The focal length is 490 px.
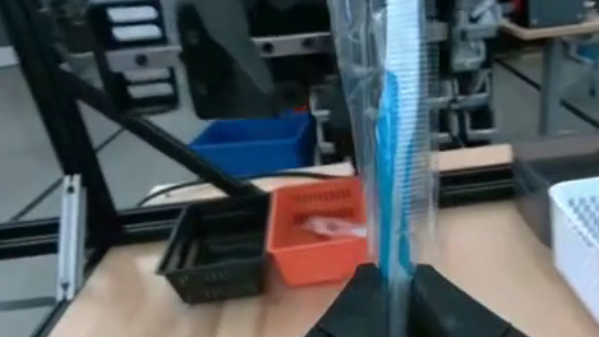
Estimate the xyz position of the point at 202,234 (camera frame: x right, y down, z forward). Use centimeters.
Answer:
(-11.9, 8.4, 62.3)

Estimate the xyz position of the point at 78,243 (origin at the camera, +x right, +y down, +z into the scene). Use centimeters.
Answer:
(-26.3, 9.1, 60.6)

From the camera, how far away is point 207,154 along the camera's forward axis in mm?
2295

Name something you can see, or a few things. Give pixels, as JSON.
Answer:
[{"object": "blue toothbrush", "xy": [385, 107]}]

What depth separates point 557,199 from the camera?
43.9 cm

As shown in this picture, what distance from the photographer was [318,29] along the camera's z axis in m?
0.251

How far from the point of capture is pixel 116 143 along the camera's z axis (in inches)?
145.61

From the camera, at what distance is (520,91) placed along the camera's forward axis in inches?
131.39

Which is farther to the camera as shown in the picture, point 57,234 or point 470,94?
point 470,94

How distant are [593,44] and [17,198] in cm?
387.8

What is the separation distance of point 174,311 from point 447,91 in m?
1.887

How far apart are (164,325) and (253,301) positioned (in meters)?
0.091

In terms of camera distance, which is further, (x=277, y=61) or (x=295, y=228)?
(x=295, y=228)

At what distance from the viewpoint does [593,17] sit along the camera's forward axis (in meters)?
1.971

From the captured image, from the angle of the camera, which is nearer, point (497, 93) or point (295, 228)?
point (295, 228)

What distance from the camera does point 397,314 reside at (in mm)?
93

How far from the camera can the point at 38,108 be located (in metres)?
0.597

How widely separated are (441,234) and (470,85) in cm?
175.0
